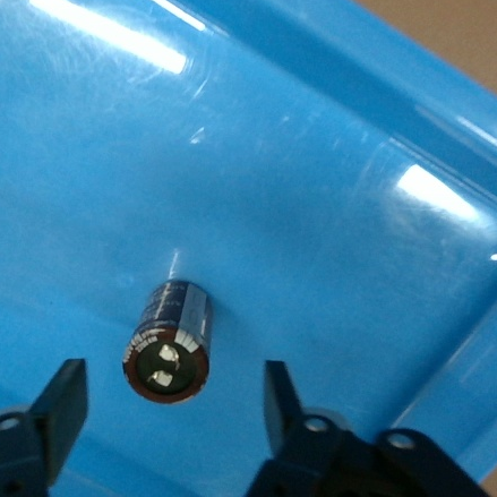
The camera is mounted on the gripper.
Locate a blue tray with one point. Format: JSON -> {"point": [63, 123]}
How far is the capacitor from the end effector fingertips? I need it in mm. Format: JSON -> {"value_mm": 31}
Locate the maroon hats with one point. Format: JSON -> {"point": null}
